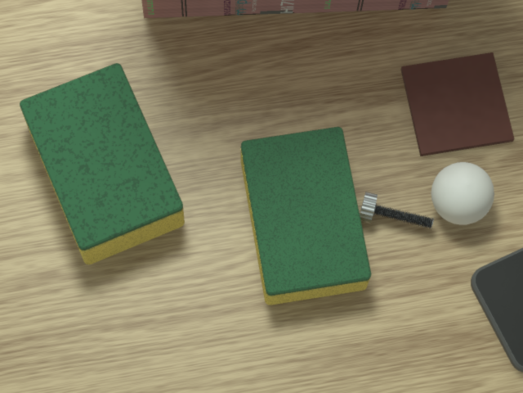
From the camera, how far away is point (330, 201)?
0.87m

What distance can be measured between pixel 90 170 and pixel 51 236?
57 millimetres

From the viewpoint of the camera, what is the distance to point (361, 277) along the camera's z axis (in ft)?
2.81

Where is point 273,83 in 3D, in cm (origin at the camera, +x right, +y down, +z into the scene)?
(0.8, -7.5, 92.7)

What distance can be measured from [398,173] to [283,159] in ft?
0.27

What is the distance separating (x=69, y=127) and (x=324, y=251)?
0.18 m

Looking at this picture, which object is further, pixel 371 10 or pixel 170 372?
pixel 371 10

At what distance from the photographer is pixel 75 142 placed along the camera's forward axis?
86.8cm

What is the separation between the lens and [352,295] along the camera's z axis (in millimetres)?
883

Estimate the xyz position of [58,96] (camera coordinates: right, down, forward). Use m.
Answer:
(-0.128, -0.063, 0.877)

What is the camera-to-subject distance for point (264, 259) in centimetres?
85.7

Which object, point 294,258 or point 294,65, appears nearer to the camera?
point 294,258

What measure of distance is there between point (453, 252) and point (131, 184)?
0.21m

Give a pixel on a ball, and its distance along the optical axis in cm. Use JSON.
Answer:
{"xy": [462, 193], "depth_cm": 86.5}

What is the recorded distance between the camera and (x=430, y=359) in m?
0.87

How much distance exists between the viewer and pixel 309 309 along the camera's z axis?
88.0 centimetres

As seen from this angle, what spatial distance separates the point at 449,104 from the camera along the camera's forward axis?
36.21 inches
